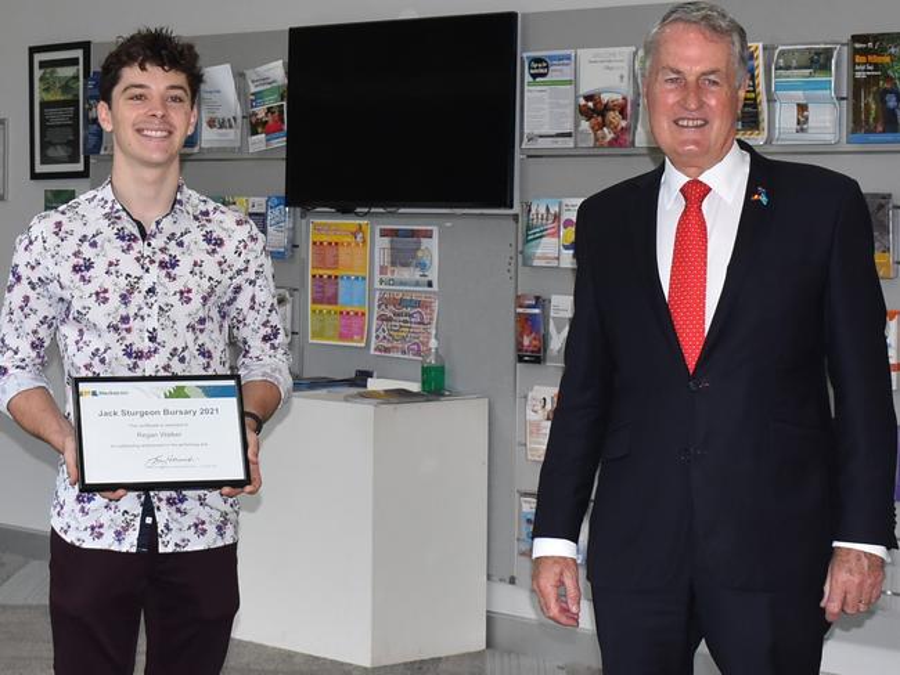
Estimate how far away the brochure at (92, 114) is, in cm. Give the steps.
Endpoints: (95, 70), (94, 155)
Actual size: about 33.6 cm
Size in the image = sqrt((95 - 94)^2 + (155 - 70)^2) = 85 px
Focal length: about 1340 px
Depth = focal length * actual size / size in the image = 1340 * 33.6 / 85 = 529.7 cm
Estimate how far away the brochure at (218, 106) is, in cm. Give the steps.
Endpoints: (220, 64), (220, 148)
Actual size: about 31.0 cm
Size in the image = 148 - 64 = 84 px
Depth = focal length * actual size / size in the image = 1340 * 31.0 / 84 = 494.5 cm
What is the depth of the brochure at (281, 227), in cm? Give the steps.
Endpoints: (279, 195), (279, 259)
Actual size: about 22.8 cm
Size in the image = 259 - 195 = 64 px
Depth = focal length * actual size / size in the image = 1340 * 22.8 / 64 = 477.4 cm
